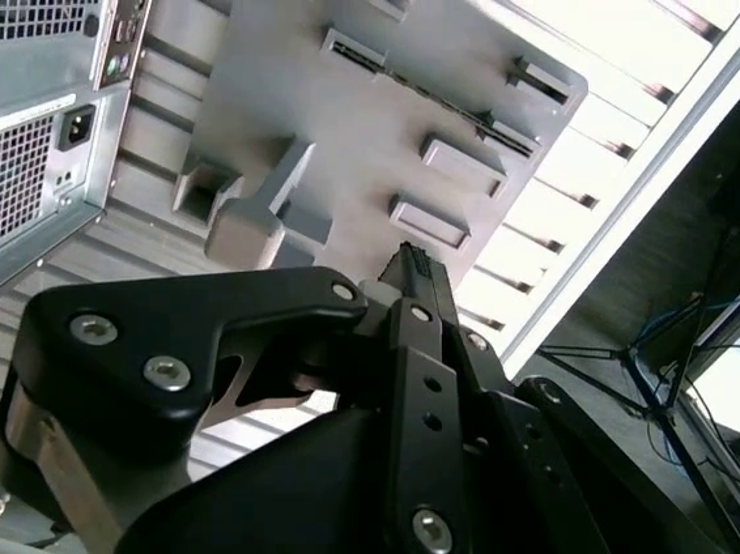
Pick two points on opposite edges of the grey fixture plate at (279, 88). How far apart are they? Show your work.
True size ≈ 21.5 cm
Edges: (229, 28), (509, 208)
Apparent size = √((509 - 229)² + (208 - 28)²) = 333 px
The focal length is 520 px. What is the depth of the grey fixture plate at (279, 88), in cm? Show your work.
Depth = focal length · true size / apparent size = 520 · 21.5 / 333 = 33.6 cm
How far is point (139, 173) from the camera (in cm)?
37.0
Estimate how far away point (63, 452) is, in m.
0.07
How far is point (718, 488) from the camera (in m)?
1.19
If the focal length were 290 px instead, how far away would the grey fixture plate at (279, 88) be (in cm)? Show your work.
Depth = focal length · true size / apparent size = 290 · 21.5 / 333 = 18.7 cm
